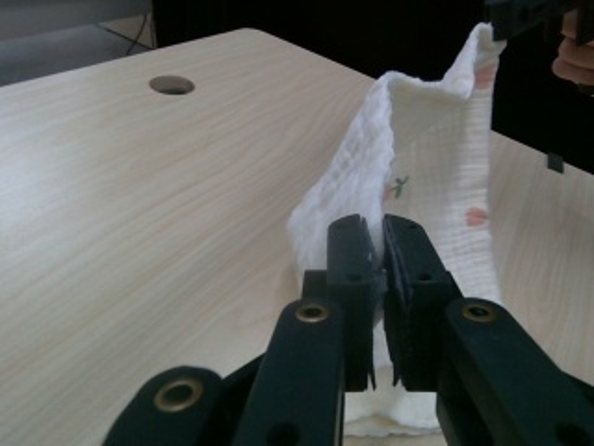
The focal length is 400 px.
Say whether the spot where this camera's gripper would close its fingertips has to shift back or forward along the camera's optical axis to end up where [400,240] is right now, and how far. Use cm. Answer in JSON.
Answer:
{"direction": "back", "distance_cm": 1.9}

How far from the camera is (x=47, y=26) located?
1268mm

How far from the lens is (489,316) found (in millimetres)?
68

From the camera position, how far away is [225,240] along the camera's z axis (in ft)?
1.022

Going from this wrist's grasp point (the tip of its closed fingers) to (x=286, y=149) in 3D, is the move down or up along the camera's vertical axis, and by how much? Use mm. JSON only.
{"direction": "up", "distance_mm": 83}

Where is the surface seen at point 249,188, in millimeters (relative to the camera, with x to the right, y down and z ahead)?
(-41, -30, 362)

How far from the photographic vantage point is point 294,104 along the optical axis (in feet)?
1.602

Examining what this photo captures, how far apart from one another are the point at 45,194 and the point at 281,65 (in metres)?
0.355

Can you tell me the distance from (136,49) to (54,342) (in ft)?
5.564

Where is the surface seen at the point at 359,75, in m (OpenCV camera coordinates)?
(0.093, -0.217, 0.586)

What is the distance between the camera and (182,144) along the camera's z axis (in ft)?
1.298

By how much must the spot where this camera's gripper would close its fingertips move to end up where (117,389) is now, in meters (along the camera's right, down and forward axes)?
(-0.115, 0.081, 0.110)

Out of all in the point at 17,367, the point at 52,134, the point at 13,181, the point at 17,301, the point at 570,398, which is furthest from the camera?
the point at 52,134

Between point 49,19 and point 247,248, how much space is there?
133.9 cm

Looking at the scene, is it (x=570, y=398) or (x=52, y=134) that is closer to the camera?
(x=570, y=398)

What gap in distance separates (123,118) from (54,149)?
0.245 ft

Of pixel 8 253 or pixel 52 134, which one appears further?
pixel 52 134

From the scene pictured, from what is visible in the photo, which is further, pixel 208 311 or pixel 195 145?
pixel 195 145

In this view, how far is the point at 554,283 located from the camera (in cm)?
32.8

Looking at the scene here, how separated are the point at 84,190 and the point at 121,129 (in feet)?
0.306

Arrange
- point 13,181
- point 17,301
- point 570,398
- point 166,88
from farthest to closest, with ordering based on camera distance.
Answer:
point 166,88 > point 13,181 > point 17,301 > point 570,398

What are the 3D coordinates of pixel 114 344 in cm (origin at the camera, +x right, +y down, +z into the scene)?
(-10.4, 7.0, 24.1)

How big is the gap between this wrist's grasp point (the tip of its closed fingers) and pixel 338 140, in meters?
0.349

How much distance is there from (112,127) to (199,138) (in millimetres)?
79

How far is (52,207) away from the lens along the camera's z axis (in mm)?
312

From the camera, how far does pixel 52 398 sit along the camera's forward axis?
215 millimetres

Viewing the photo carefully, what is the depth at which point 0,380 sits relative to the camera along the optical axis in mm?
220
